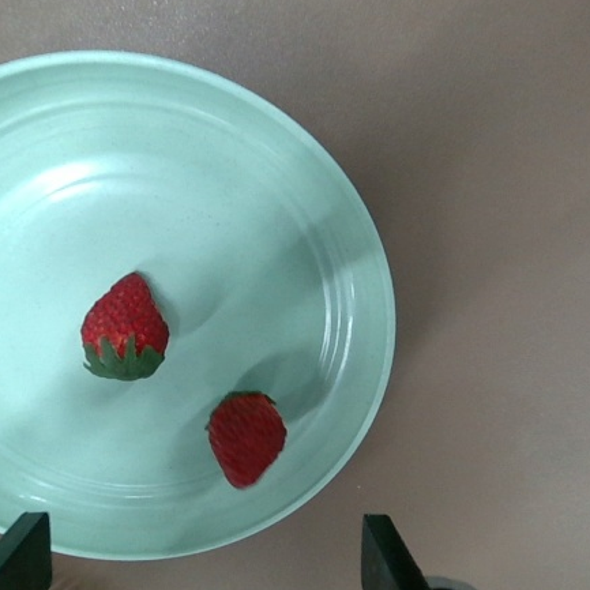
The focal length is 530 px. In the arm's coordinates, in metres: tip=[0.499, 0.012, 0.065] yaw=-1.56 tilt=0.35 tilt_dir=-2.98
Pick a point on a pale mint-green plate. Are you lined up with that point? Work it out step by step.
Pale mint-green plate: pixel (53, 176)
Where the gripper would land: (207, 422)
Offset right in the image: about -0.050 m
Offset up in the image: about 0.098 m
Image right, in the arm's axes = (cos(yaw), sin(yaw)) = (cos(-1.56), sin(-1.56)) = (0.011, -1.000)
Image up, in the arm's axes = (-sin(yaw), cos(yaw)) = (1.000, 0.011)
Move = offset right * image right + offset up * image up = -0.050 * (0.011, -1.000) + 0.098 * (1.000, 0.011) = (0.097, 0.051) m
New position = tip + move = (0.499, 0.012) + (0.097, 0.051) = (0.596, 0.063) m
Length of the move = sqrt(0.097^2 + 0.051^2) = 0.110 m
Lined up (within 0.02 m)? 0.110 >= 0.02, so no
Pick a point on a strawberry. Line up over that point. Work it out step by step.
Strawberry: pixel (123, 333)
Where the gripper would land: (207, 422)
Offset right in the image: about -0.026 m
Offset up in the image: about 0.047 m
Image right, in the arm's axes = (cos(yaw), sin(yaw)) = (cos(-1.56), sin(-1.56)) = (0.011, -1.000)
Image up, in the arm's axes = (-sin(yaw), cos(yaw)) = (1.000, 0.011)
Move = offset right * image right + offset up * image up = -0.026 * (0.011, -1.000) + 0.047 * (1.000, 0.011) = (0.047, 0.027) m
New position = tip + move = (0.499, 0.012) + (0.047, 0.027) = (0.546, 0.039) m
Length of the move = sqrt(0.047^2 + 0.027^2) = 0.054 m
Already lined up (within 0.02 m)? 0.054 >= 0.02, so no
